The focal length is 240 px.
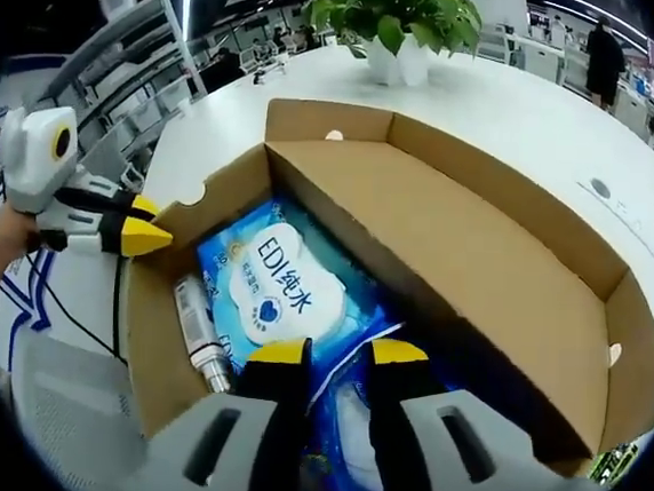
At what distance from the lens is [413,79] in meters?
0.41

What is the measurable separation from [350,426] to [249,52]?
6297 mm

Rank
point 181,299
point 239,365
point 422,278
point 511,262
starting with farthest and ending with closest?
1. point 181,299
2. point 239,365
3. point 511,262
4. point 422,278

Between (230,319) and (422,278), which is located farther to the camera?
(230,319)

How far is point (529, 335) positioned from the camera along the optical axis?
0.211ft

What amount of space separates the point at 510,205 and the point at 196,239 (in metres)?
0.28

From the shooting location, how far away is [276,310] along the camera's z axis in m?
0.15

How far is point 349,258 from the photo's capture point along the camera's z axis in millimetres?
152

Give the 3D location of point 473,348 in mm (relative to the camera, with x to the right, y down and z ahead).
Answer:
(55, 40, 73)

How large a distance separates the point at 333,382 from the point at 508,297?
0.09 m

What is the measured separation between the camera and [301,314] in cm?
14.4

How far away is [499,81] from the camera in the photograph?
38.8 cm

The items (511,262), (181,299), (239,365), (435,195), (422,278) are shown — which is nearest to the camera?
(422,278)

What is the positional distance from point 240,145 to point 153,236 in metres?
0.32

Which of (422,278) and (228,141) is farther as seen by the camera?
(228,141)

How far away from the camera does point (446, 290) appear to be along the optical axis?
80 millimetres

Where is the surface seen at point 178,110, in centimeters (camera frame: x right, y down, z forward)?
(-122.9, -107.6, 146.7)

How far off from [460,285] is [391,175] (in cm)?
10.8

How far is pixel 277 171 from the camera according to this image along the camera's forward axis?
189 millimetres

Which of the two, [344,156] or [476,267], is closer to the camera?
[476,267]

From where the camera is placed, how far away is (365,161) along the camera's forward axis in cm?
18.3

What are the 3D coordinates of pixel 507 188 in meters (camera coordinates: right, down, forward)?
(0.155, -0.047, 0.161)

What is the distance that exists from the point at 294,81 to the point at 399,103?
18.15 inches
